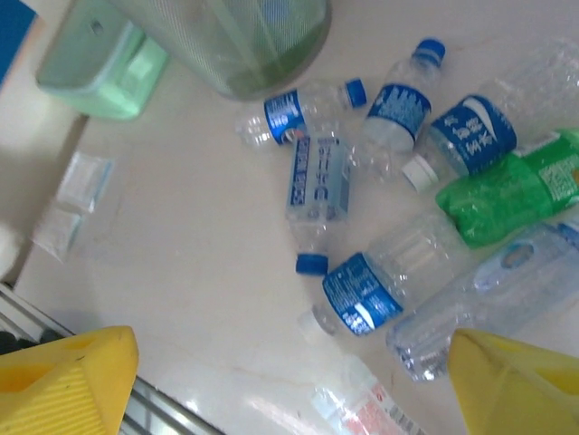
Q: is the plastic bottles near 317,177 more right than the gripper fingers
Yes or no?
A: yes
Q: would 52 cm of forward travel leave the gripper short of the plastic bottles near 317,177
Yes or no?
A: no
